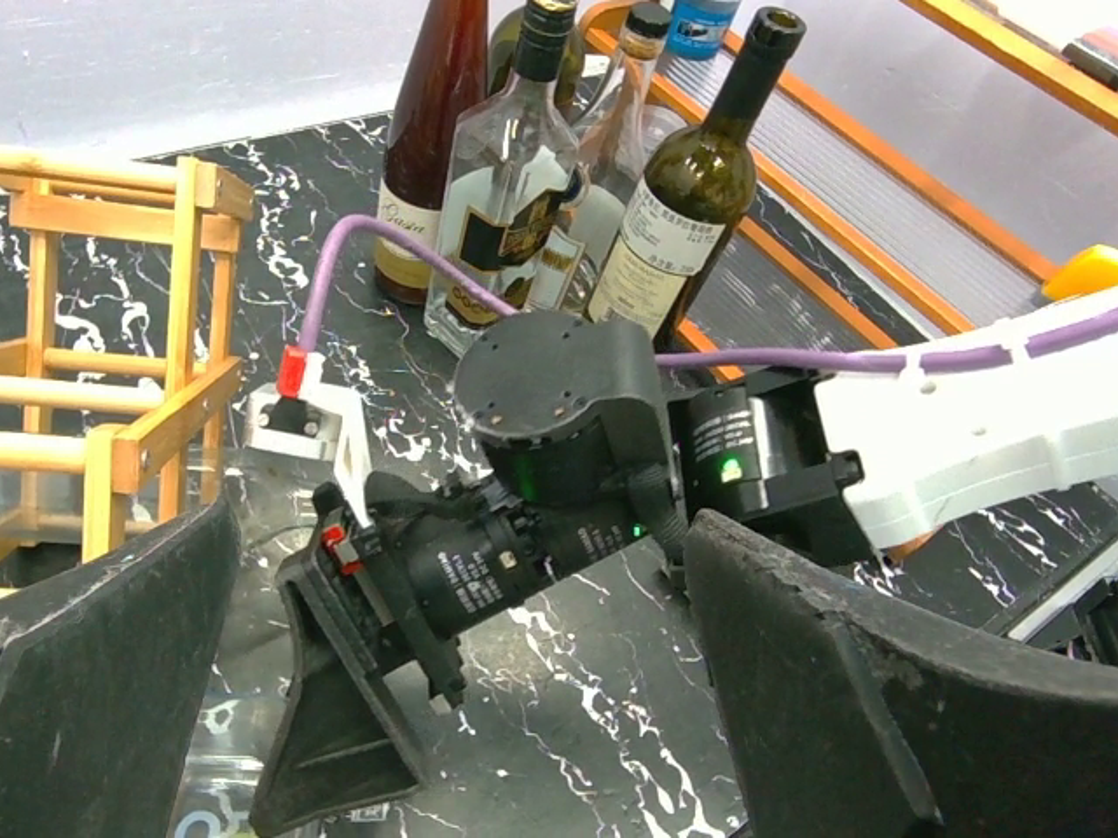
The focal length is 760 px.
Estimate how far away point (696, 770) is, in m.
0.461
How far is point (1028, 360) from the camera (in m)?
0.248
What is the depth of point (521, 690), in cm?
47.2
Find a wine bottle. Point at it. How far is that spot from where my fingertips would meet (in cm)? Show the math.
Where the fingertips would meet: pixel (456, 516), depth ~ 14.9 cm
Wine bottle: pixel (696, 191), depth ~ 48.4 cm
Forward = object depth - fingertip depth = 48.4 - 14.9 = 33.5 cm
Right of the fingertips ~ 14.9 cm
Down from the fingertips ~ -16.9 cm
Distance = sqrt(forward**2 + right**2 + down**2) = sqrt(33.5**2 + 14.9**2 + (-16.9)**2) = 40.4 cm
